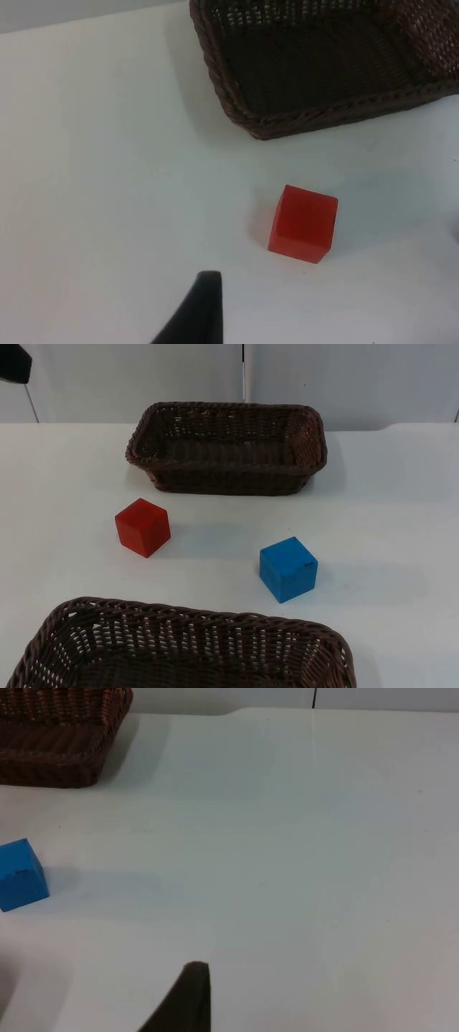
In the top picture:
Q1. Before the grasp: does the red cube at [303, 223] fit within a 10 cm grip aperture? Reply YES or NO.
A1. YES

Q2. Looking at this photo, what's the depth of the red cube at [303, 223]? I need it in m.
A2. 0.379 m

